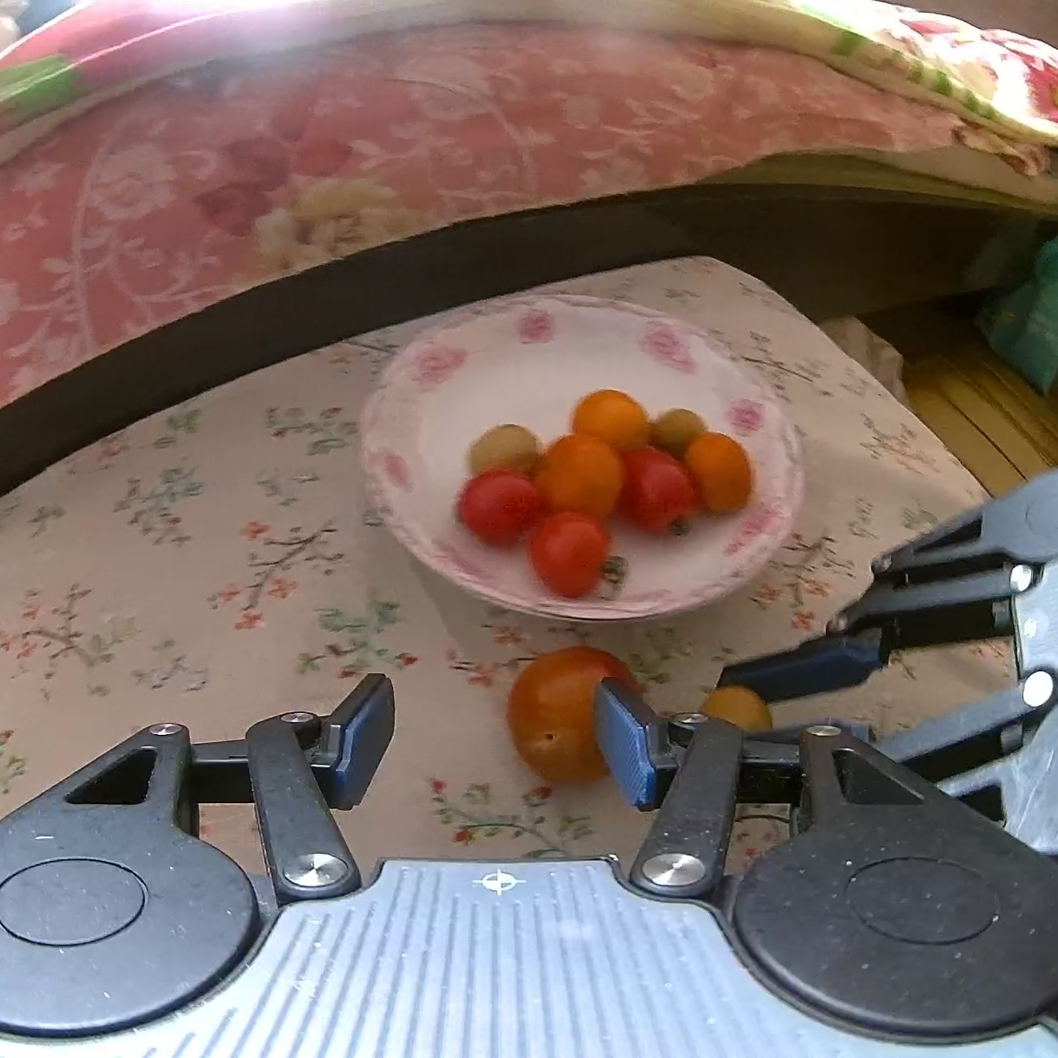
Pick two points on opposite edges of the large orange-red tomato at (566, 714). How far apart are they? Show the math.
Real size: about 4.3 cm
Opposite edges: (540, 778), (593, 648)
Size in pixels = sqrt((593 - 540)^2 + (778 - 648)^2) = 140 px
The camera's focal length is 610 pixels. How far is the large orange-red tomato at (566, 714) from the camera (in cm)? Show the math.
Depth = focal length * real size / size in pixels = 610 * 4.3 / 140 = 18.7 cm
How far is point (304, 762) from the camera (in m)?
0.089
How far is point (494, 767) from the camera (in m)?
0.196
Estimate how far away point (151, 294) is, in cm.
24.4
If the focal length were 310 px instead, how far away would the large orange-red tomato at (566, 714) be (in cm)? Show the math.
Depth = focal length * real size / size in pixels = 310 * 4.3 / 140 = 9.5 cm
